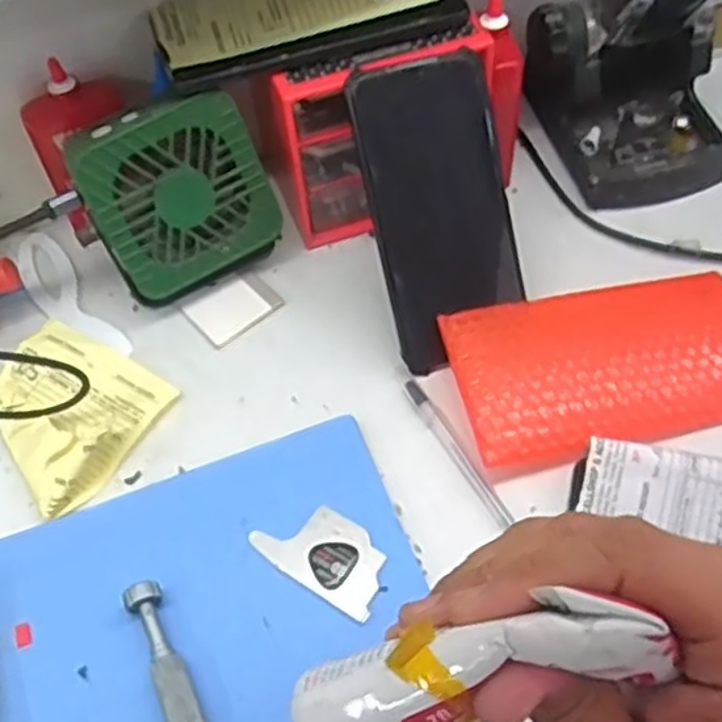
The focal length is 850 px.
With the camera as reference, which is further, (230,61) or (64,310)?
(64,310)

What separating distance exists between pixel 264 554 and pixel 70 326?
0.655ft

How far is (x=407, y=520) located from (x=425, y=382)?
0.084 m

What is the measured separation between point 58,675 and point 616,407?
308 millimetres

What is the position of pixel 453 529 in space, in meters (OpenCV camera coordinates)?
(0.047, 0.086, 0.433)

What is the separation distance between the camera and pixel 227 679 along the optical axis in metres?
0.390

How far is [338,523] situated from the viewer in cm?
43.0

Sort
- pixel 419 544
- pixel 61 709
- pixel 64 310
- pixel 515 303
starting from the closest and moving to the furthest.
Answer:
pixel 61 709, pixel 419 544, pixel 515 303, pixel 64 310

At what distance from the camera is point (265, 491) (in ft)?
1.465

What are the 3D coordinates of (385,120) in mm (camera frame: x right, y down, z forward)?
(13, -130, 461)

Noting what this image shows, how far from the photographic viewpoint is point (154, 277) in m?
0.494

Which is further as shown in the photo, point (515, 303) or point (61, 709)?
point (515, 303)

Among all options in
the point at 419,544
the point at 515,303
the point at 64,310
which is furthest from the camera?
the point at 64,310

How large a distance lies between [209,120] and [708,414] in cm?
31.6

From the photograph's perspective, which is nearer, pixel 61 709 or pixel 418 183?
pixel 61 709

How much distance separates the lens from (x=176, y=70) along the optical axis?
1.496 ft

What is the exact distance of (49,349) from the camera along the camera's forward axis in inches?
20.13

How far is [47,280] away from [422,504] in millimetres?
284

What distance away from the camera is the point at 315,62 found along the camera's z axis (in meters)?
0.471

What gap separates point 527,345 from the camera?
464 mm

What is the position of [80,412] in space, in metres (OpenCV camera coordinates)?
(-0.157, 0.029, 0.478)

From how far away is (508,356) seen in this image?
1.510 feet

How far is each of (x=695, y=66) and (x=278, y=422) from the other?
1.188 ft
